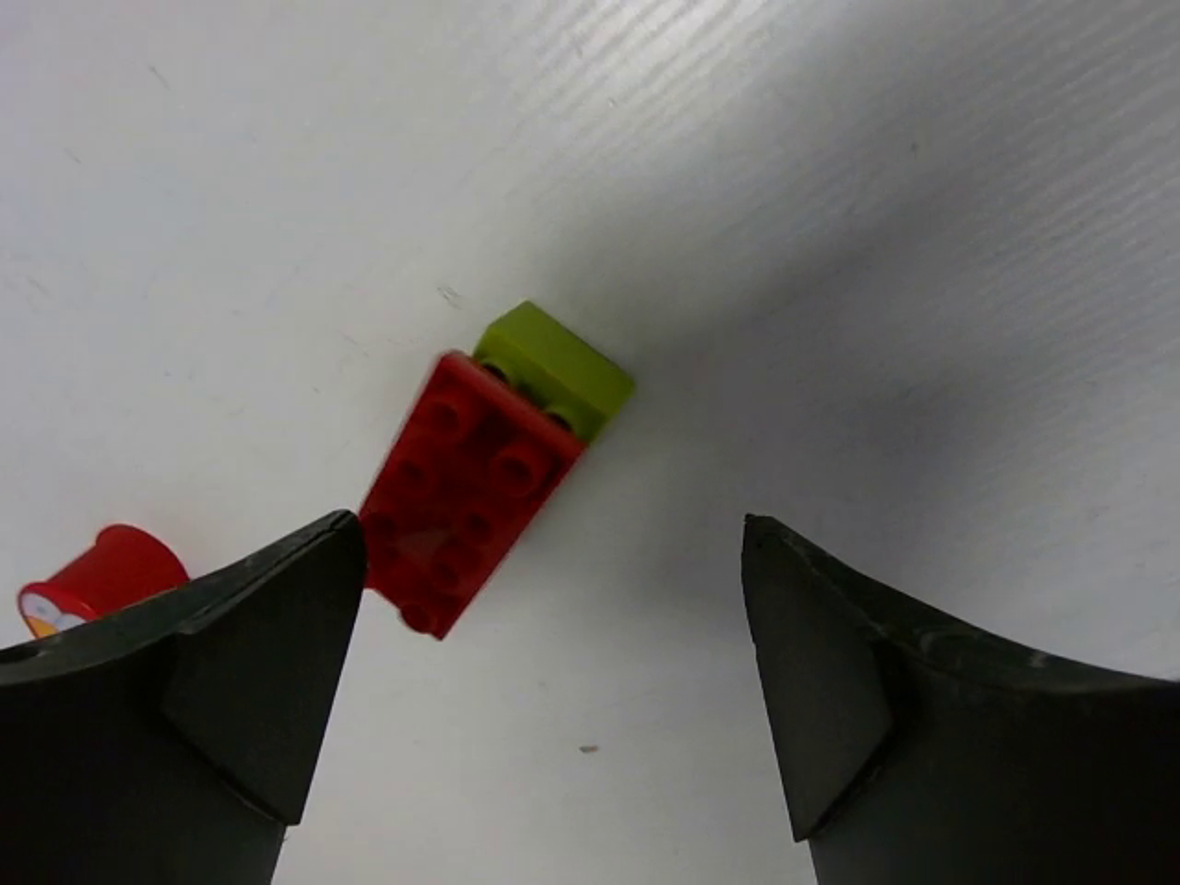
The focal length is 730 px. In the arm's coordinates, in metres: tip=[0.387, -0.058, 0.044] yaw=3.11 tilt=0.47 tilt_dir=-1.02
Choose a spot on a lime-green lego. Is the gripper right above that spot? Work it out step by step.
Lime-green lego: at (526, 345)
Where the gripper would land: (591, 455)
Gap right in the picture ≈ -0.008 m
Gap up in the picture ≈ 0.035 m
Picture right, in the arm's axes = (cos(yaw), sin(yaw)) = (cos(3.11), sin(3.11)) = (-1.000, 0.032)
Picture up, in the arm's axes = (-sin(yaw), cos(yaw)) = (-0.032, -1.000)
Move = gap right * picture right + gap up * picture up = -0.008 * (-1.000, 0.032) + 0.035 * (-0.032, -1.000) = (0.007, -0.035) m
Goal = tip + move = (0.387, -0.058) + (0.007, -0.035) = (0.394, -0.093) m
Distance to move = sqrt(0.007^2 + (-0.035)^2) = 0.036 m
Lined up (within 0.02 m)? 0.036 >= 0.02, so no
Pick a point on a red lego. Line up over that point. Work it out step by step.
Red lego: at (476, 460)
Where the gripper would land: (591, 455)
Gap right in the picture ≈ -0.014 m
Gap up in the picture ≈ 0.016 m
Picture right, in the arm's axes = (cos(yaw), sin(yaw)) = (cos(3.11), sin(3.11)) = (-1.000, 0.032)
Picture up, in the arm's axes = (-sin(yaw), cos(yaw)) = (-0.032, -1.000)
Move = gap right * picture right + gap up * picture up = -0.014 * (-1.000, 0.032) + 0.016 * (-0.032, -1.000) = (0.013, -0.016) m
Goal = tip + move = (0.387, -0.058) + (0.013, -0.016) = (0.400, -0.074) m
Distance to move = sqrt(0.013^2 + (-0.016)^2) = 0.021 m
Lined up to begin with (within 0.02 m)? 0.021 >= 0.02, so no
